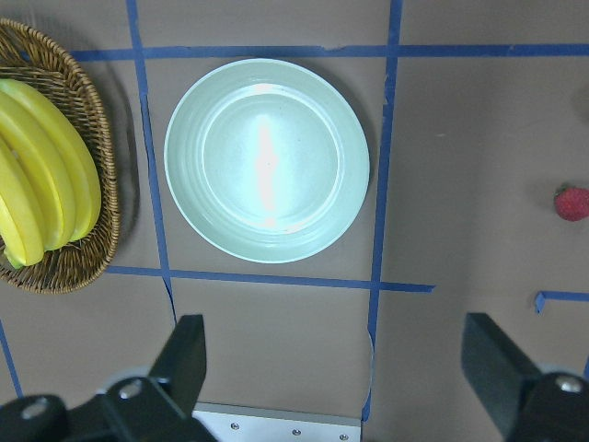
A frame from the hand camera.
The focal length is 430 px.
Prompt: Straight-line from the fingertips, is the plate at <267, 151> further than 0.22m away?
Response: Yes

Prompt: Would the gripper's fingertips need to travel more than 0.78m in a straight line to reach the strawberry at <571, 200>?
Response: No

